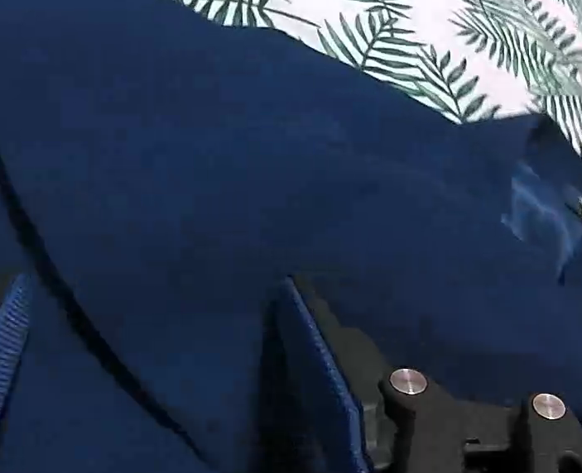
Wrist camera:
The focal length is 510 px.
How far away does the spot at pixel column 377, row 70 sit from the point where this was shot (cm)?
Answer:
Estimated at 27.4 centimetres.
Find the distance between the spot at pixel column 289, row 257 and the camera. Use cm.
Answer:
Roughly 13.3 centimetres.
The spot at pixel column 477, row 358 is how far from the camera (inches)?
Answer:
I'd estimate 5.3 inches.
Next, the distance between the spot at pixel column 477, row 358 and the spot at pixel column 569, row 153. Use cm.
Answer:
roughly 17.1 centimetres
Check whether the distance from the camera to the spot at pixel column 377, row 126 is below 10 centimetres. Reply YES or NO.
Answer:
NO.
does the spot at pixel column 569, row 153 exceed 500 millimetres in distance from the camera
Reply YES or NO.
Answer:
NO.
